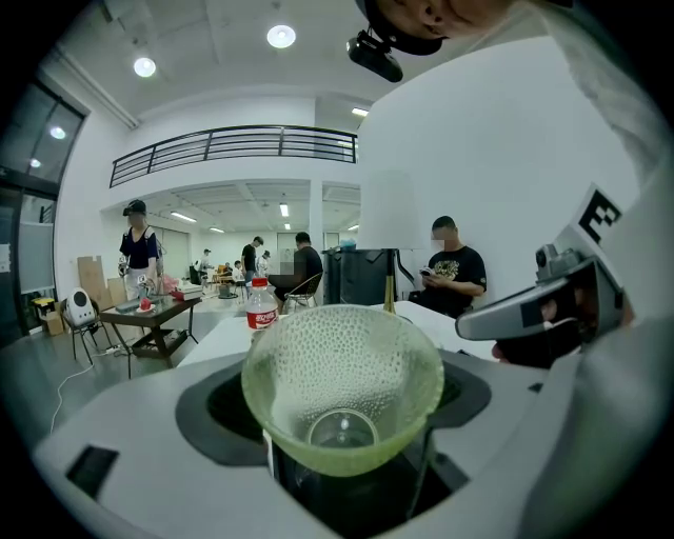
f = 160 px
- the spot at pixel (221, 179) camera depth: 220 centimetres
- deeper object, the spot at pixel (285, 238) vs the spot at pixel (410, 134): the spot at pixel (285, 238)
- distance between the spot at pixel (392, 137) and the spot at pixel (410, 134): 40 centimetres
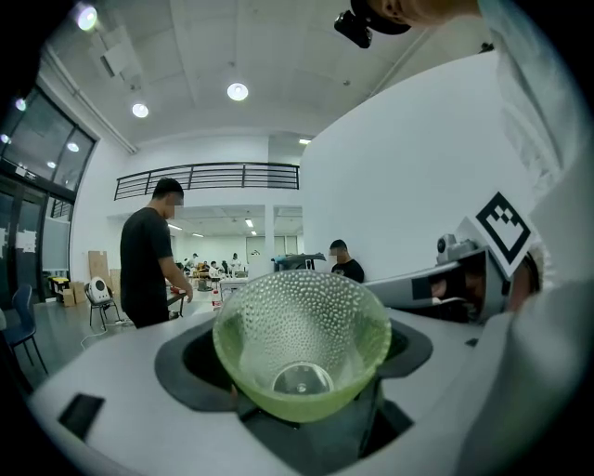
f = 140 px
- the spot at pixel (216, 140) camera depth: 346 centimetres
- deeper object, the spot at pixel (424, 223) vs the spot at pixel (202, 247): the spot at pixel (202, 247)
- distance between the spot at pixel (424, 223) and the spot at pixel (232, 177): 405 centimetres
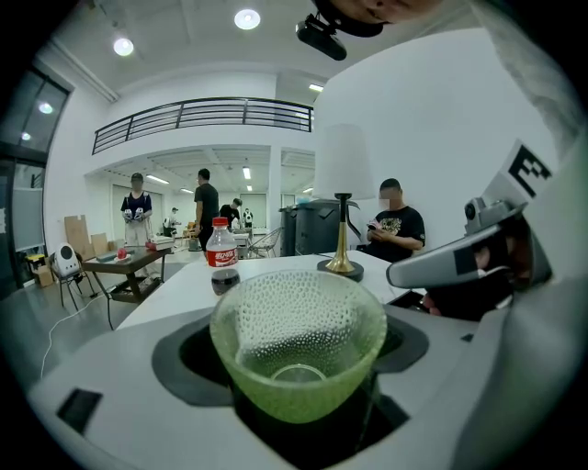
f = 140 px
- the spot at pixel (288, 125) camera depth: 264 centimetres
- deeper object, the spot at pixel (408, 250) vs the spot at pixel (379, 149): the spot at pixel (379, 149)
- distance between the spot at pixel (408, 250) and the spot at pixel (288, 125): 331 centimetres
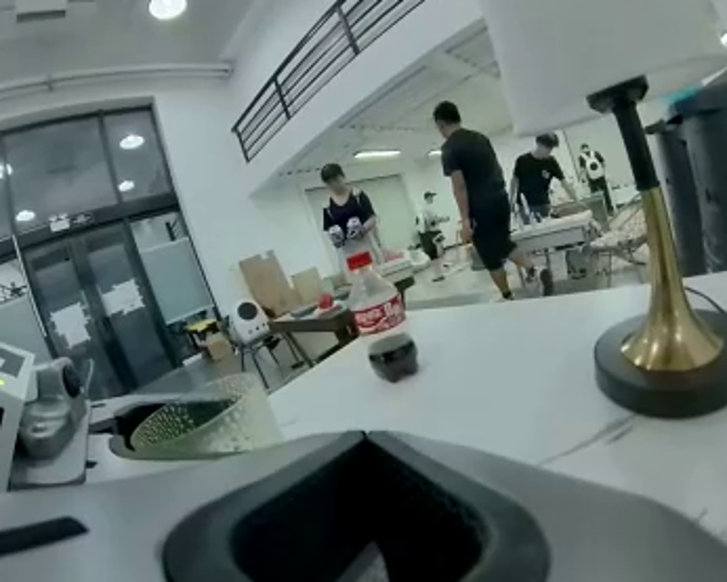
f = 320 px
- the spot at pixel (620, 154) camera depth: 438 centimetres
- deeper object, the spot at pixel (251, 97) vs the spot at pixel (438, 238): the spot at pixel (438, 238)
- distance between the spot at pixel (251, 97) and the spot at pixel (515, 108): 573 centimetres
